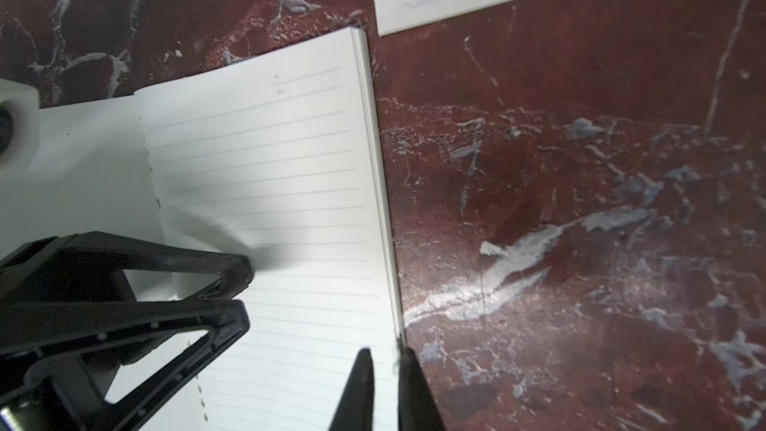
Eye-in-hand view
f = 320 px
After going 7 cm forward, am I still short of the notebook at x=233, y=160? yes
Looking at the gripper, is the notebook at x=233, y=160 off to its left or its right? The answer is left.
